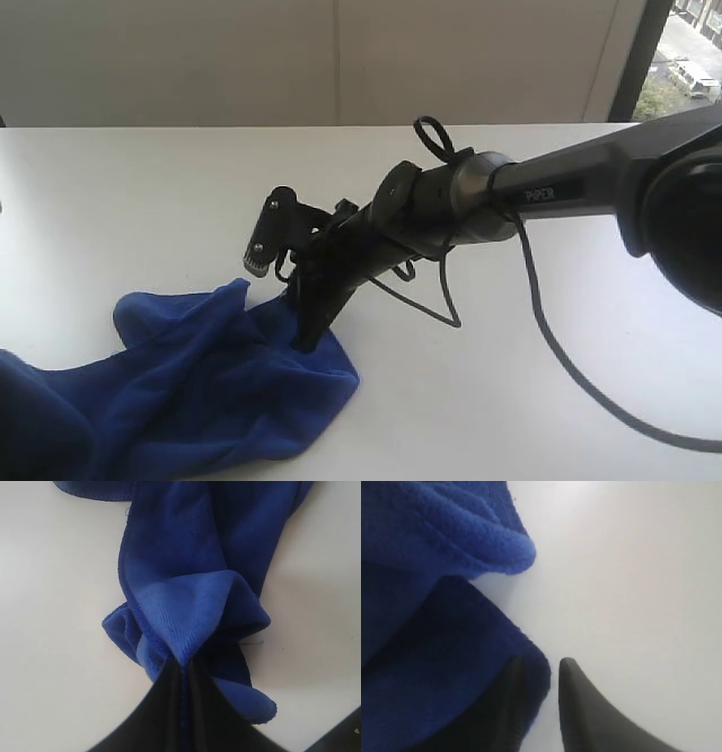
* **depth to point [49, 608]:** 30.7 centimetres
* **depth reading for point [206, 507]:** 25.8 centimetres
* **range to point [132, 686]:** 30.5 centimetres
